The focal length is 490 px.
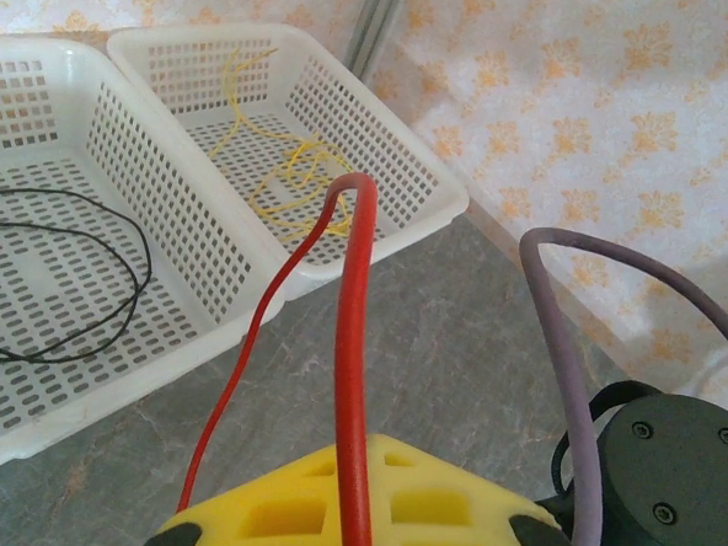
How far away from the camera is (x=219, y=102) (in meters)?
0.617

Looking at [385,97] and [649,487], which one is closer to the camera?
[649,487]

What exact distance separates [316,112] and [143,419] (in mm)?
439

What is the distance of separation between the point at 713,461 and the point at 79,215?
504 mm

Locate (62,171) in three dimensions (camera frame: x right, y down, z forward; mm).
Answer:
(-303, -102, 482)

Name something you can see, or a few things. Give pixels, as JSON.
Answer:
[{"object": "yellow cable", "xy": [288, 171]}, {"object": "red cable", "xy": [351, 356]}, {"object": "black cable", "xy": [60, 343]}]

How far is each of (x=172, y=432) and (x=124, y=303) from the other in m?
0.120

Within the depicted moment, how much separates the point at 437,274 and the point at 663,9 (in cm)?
37.4

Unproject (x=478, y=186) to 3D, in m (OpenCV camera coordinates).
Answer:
(0.176, -0.133, 0.745)

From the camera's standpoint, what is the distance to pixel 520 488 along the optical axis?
46.7 centimetres

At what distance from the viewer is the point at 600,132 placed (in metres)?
0.602

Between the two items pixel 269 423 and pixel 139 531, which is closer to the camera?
pixel 139 531

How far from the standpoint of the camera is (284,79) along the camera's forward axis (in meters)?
0.655

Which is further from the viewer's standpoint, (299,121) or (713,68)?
(299,121)

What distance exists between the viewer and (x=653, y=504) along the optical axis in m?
0.146

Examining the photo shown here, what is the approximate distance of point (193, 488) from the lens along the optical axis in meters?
0.361

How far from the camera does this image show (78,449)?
0.349 meters

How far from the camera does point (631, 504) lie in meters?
0.146
